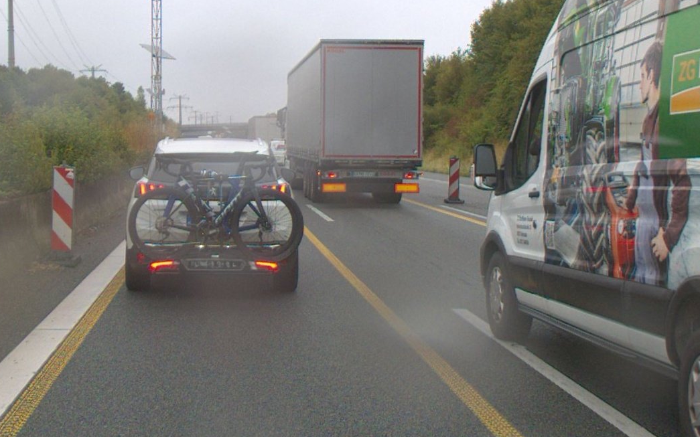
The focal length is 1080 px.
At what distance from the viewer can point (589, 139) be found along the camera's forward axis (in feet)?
23.0

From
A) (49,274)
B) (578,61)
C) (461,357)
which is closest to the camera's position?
(578,61)

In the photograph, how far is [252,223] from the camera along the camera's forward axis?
34.6 feet

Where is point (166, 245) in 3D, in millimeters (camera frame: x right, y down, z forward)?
(-1686, 243, 9860)

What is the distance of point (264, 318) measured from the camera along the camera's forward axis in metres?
9.78

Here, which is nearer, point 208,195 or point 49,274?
point 208,195

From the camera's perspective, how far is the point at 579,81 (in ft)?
23.5

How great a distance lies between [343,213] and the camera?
2466 centimetres

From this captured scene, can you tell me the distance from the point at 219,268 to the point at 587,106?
404 cm

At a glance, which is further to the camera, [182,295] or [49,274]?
[49,274]

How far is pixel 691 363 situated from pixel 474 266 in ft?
26.7

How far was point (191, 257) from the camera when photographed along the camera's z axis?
9838 mm

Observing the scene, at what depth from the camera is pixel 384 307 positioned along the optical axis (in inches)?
410

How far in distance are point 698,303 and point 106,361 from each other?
13.4ft

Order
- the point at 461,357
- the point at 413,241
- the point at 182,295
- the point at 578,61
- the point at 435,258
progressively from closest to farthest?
the point at 578,61
the point at 461,357
the point at 182,295
the point at 435,258
the point at 413,241

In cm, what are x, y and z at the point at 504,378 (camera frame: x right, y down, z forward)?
(100, 99, 730)

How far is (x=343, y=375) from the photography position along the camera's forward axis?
7359 mm

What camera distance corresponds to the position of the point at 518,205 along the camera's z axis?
852 cm

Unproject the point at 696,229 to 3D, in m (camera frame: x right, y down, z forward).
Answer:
(1.69, 0.05, 5.49)

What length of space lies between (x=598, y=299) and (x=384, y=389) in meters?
1.42

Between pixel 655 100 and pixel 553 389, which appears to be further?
pixel 553 389

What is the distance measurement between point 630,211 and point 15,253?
742 cm

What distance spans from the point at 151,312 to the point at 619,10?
5086 mm
